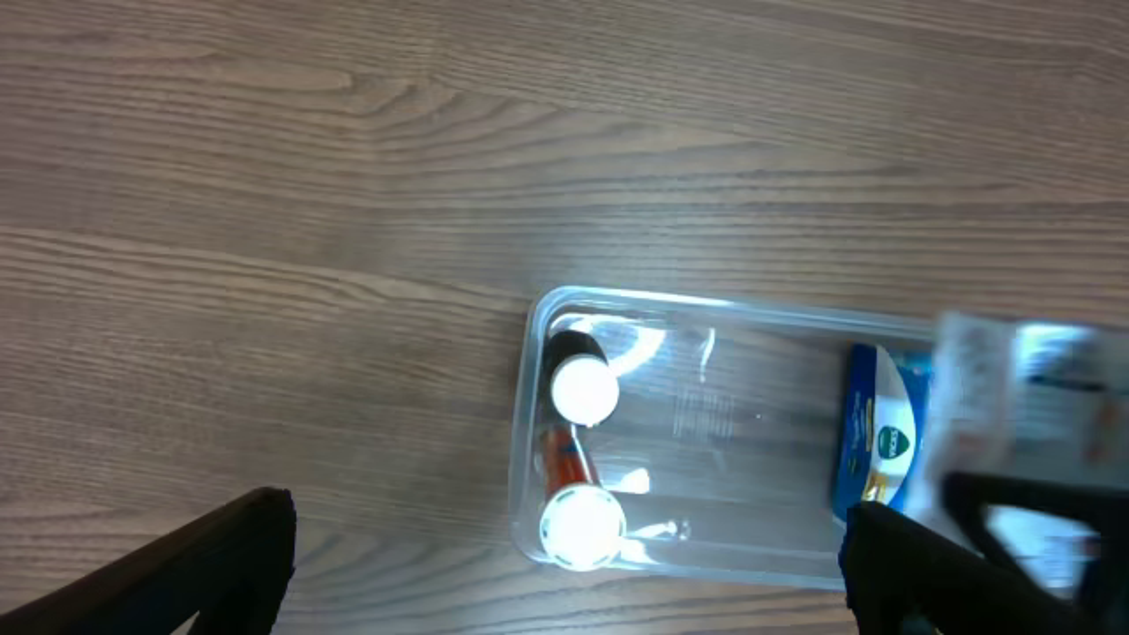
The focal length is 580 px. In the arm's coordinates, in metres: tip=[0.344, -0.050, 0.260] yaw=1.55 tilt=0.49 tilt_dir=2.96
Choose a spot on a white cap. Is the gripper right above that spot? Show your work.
White cap: pixel (583, 517)
Where the gripper would land: (527, 383)
Gap right in the image ≈ 0.014 m
Gap up in the image ≈ -0.026 m
Image right, in the arm's axes = (cos(yaw), sin(yaw)) = (cos(1.55), sin(1.55)) = (0.021, 1.000)
Image up, in the arm's axes = (-sin(yaw), cos(yaw)) = (-1.000, 0.021)
Move = gap right * image right + gap up * image up = 0.014 * (0.021, 1.000) + (-0.026) * (-1.000, 0.021) = (0.026, 0.013) m
New position = tip + move = (0.344, -0.050) + (0.026, 0.013) = (0.370, -0.037) m
Distance to move = sqrt(0.026^2 + 0.013^2) = 0.029 m
Lined up (within 0.02 m)? 0.029 >= 0.02, so no
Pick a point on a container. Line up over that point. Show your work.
Container: pixel (711, 450)
Where the gripper would land: (527, 383)
Gap right in the image ≈ 0.119 m
Gap up in the image ≈ -0.044 m
Image right, in the arm's axes = (cos(yaw), sin(yaw)) = (cos(1.55), sin(1.55)) = (0.021, 1.000)
Image up, in the arm's axes = (-sin(yaw), cos(yaw)) = (-1.000, 0.021)
Move = gap right * image right + gap up * image up = 0.119 * (0.021, 1.000) + (-0.044) * (-1.000, 0.021) = (0.046, 0.118) m
New position = tip + move = (0.344, -0.050) + (0.046, 0.118) = (0.390, 0.068) m
Distance to move = sqrt(0.046^2 + 0.118^2) = 0.127 m
Lined up before the move (within 0.02 m)? 0.127 >= 0.02, so no
